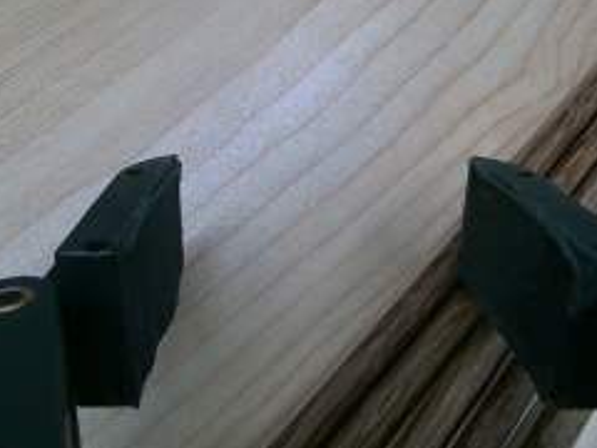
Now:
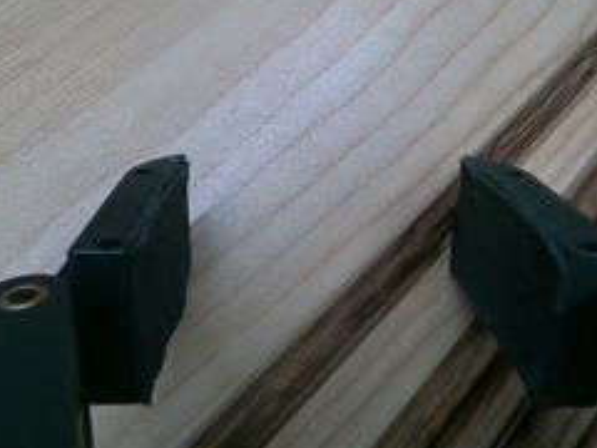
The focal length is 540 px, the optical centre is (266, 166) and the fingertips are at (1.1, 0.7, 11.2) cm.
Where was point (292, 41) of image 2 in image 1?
[247, 69]
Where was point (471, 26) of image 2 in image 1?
[421, 55]
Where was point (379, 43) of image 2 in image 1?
[333, 71]
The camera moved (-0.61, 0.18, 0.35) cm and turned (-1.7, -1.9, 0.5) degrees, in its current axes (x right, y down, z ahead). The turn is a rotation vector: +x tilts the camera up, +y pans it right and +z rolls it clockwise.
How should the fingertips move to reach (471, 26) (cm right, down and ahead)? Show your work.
Match in image 1: (421, 55)
Lens distortion: small
With the camera's turn undone = (421, 55) rotated by (1.7, 1.9, -0.5) degrees = (441, 36)
Disparity in x = 441 - 471 = -30 px
Pixels from centre = 441 - 266 = 175 px
Depth = (focal length · move right - pixels from centre · move ahead) / disparity = (540 · (-0.61) - 175 · 0.35) / (-30) = (-329.4 - 61.25) / (-30) = -390.65 / (-30) = 13.0 cm
Right of the camera = (x - centre x) · depth / focal length = (471 - 266) · 13.0 / 540 = 4.9 cm
Down from the camera = (y - centre y) · depth / focal length = (26 - 166) · 13.0 / 540 = -3.4 cm
Offset = (right, down, depth) - fingertips = (4.9, -3.4, 13.0) - (1.1, 0.7, 11.2) = (3.8, -4.1, 1.8) cm
Would closing now pinch that exact spot? no
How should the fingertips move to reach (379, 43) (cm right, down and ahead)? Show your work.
Match in image 1: (333, 71)
Lens distortion: small
With the camera's turn undone = (333, 71) rotated by (1.7, 1.9, -0.5) degrees = (351, 53)
Disparity in x = 351 - 379 = -28 px
Pixels from centre = 351 - 266 = 85 px
Depth = (focal length · move right - pixels from centre · move ahead) / disparity = (540 · (-0.61) - 85 · 0.35) / (-28) = (-329.4 - 29.75) / (-28) = -359.15 / (-28) = 12.8 cm
Right of the camera = (x - centre x) · depth / focal length = (379 - 266) · 12.8 / 540 = 2.7 cm
Down from the camera = (y - centre y) · depth / focal length = (43 - 166) · 12.8 / 540 = -2.9 cm
Offset = (right, down, depth) - fingertips = (2.7, -2.9, 12.8) - (1.1, 0.7, 11.2) = (1.6, -3.6, 1.6) cm
Would closing now pinch that exact spot? no
